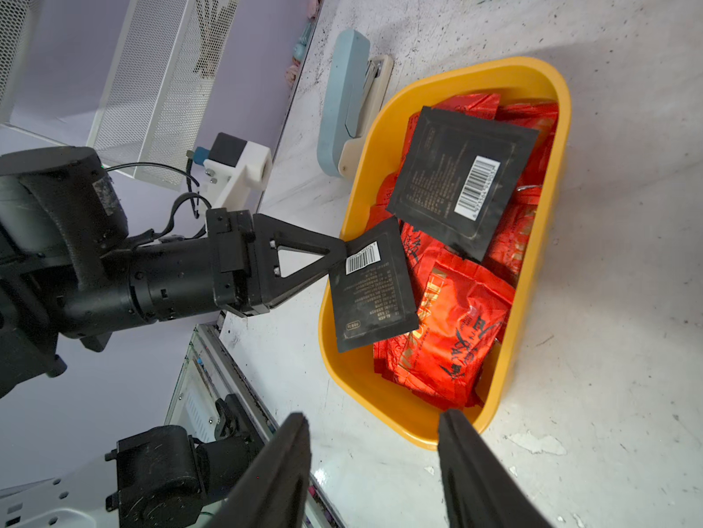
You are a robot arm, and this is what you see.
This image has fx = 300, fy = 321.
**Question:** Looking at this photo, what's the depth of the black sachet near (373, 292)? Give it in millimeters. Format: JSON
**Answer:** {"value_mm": 238}

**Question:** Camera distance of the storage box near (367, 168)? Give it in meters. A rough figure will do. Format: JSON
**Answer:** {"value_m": 0.28}

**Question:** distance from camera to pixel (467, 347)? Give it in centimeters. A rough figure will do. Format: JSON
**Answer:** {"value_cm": 19}

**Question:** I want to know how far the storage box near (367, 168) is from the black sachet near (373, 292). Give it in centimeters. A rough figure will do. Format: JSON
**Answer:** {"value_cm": 11}

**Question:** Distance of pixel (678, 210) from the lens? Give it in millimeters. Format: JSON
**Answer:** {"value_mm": 162}

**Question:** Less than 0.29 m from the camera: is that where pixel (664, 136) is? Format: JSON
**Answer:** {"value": true}

